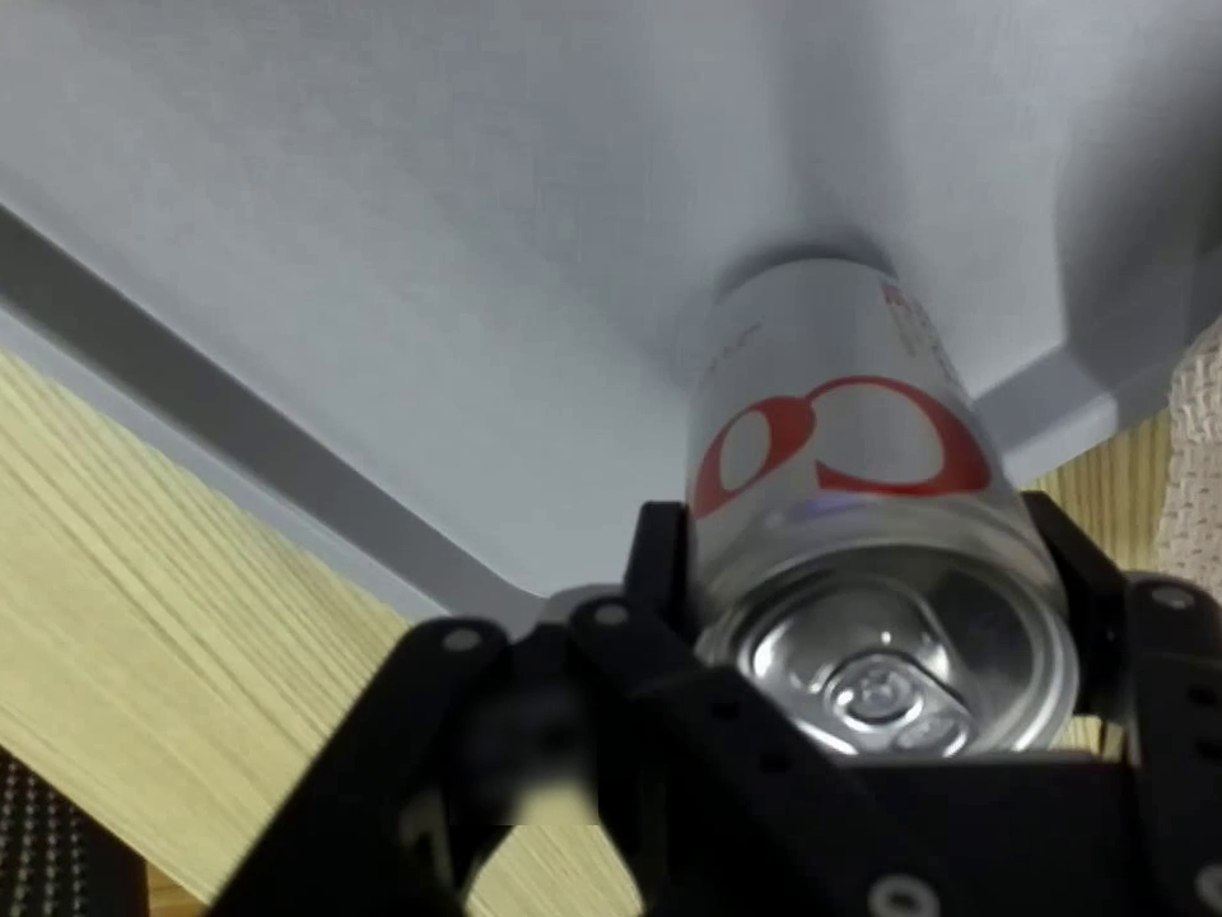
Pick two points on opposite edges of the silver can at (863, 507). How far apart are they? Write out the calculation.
Physical span ≈ 5.0 cm
Edges: (694, 520), (1019, 497)
Apparent span = √((1019 − 694)² + (520 − 497)²) = 326 px
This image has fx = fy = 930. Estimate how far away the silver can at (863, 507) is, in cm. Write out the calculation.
Depth = focal length × physical span / apparent span = 930 × 5.0 / 326 = 14.3 cm
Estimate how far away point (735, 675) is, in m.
0.10
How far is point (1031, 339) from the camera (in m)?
0.22
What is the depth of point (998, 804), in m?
0.09
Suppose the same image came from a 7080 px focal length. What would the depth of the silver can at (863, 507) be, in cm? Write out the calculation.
Depth = focal length × physical span / apparent span = 7080 × 5.0 / 326 = 108.6 cm
